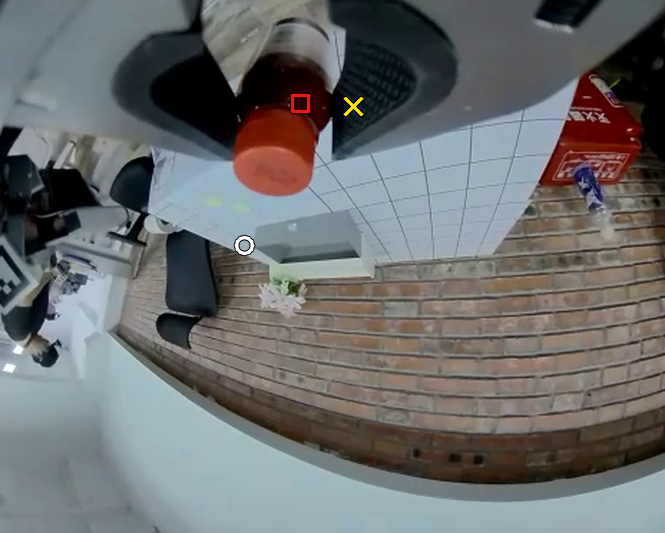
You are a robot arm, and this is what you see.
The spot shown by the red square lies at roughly 8.5 centimetres from the camera.
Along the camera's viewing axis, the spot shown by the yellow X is 8.7 centimetres out.
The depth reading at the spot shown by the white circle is 65.5 centimetres.
